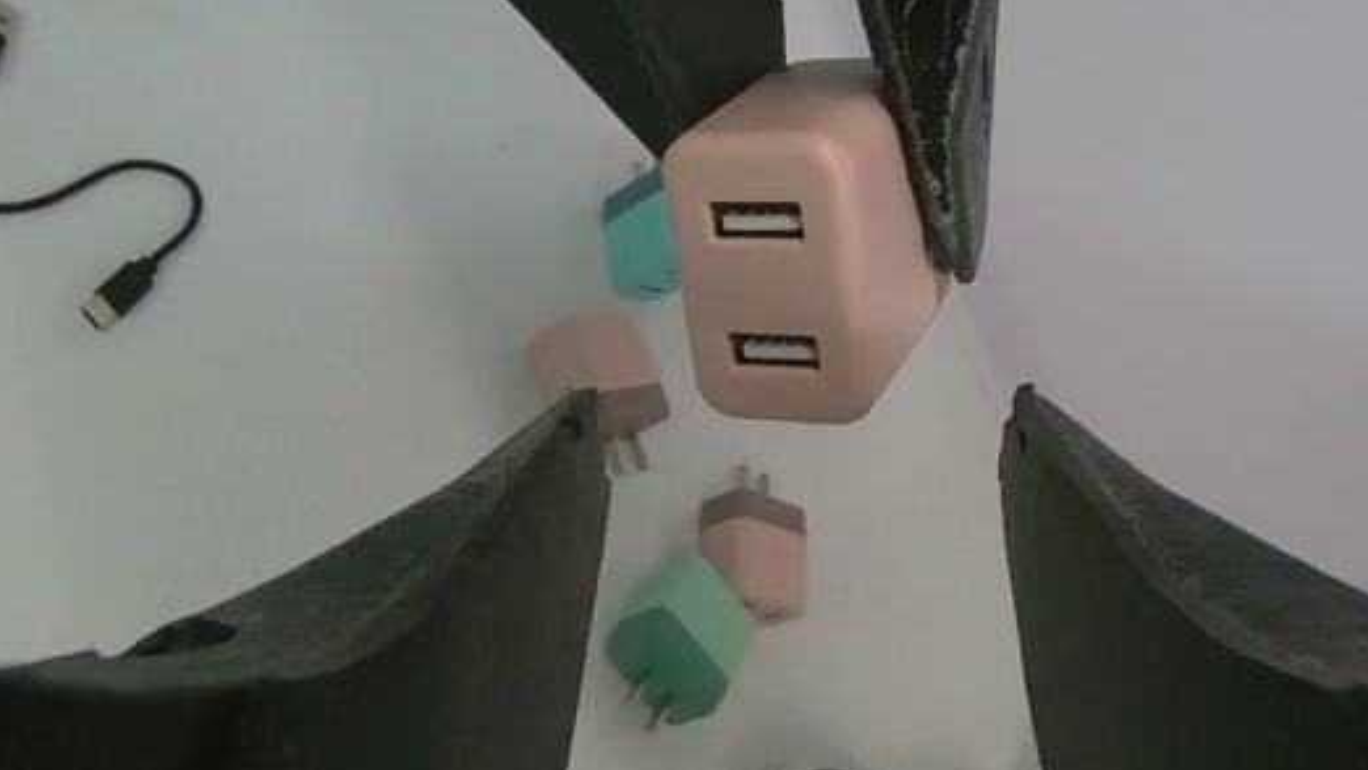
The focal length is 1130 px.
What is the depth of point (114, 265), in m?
0.321
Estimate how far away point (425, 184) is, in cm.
42.5
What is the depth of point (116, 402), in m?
0.307
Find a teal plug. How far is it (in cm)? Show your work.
Location: (680, 637)
Endpoints: (647, 581), (720, 703)
Apparent size = √((720 - 647)² + (703 - 581)²) = 142 px
True size ≈ 4.9 cm
Distance = focal length · true size / apparent size = 1130 · 4.9 / 142 = 39.0 cm
